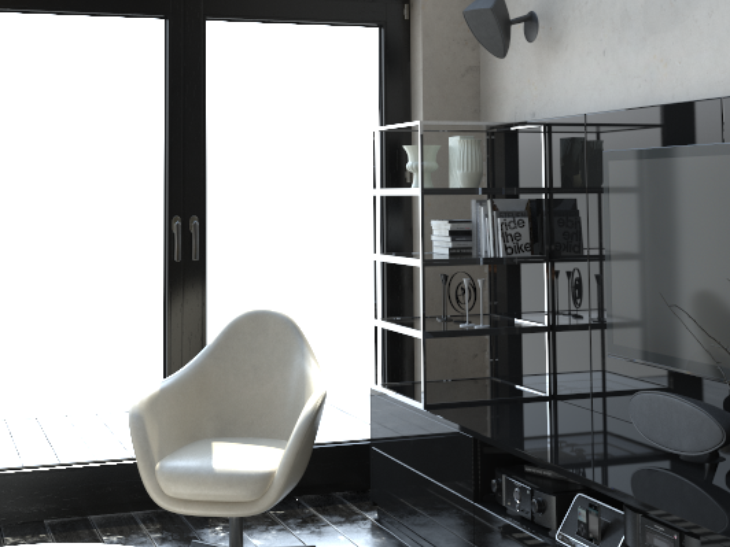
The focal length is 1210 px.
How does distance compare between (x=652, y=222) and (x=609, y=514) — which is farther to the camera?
(x=652, y=222)

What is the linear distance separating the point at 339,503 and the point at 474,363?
921mm

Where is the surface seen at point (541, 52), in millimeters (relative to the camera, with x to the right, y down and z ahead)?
(784, -977, 5324)

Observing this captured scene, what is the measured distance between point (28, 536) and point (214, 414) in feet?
3.23

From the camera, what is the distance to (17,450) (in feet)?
22.8

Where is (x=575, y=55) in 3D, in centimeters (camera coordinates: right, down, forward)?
(89, -91, 505)

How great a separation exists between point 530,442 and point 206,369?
141 centimetres

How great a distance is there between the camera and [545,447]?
4219mm

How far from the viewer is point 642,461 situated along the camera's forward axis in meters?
4.00

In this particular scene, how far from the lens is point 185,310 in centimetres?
561

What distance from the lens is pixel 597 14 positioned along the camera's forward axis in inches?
192

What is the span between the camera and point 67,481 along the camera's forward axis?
18.0 ft

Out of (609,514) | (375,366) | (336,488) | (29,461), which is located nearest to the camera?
(609,514)

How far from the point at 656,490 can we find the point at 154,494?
1.81m

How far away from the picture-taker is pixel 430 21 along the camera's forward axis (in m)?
5.81

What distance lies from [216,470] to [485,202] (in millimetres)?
1717

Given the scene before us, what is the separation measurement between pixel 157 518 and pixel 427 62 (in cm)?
243

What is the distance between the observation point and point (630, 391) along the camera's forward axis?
183 inches

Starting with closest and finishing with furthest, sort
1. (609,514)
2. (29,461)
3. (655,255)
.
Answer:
(609,514) → (655,255) → (29,461)

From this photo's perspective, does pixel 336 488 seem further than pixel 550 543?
Yes

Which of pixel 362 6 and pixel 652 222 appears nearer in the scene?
pixel 652 222

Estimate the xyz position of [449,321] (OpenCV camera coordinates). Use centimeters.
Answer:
(37, 20, 539)

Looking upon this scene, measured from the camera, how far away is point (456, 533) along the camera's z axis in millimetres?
4693
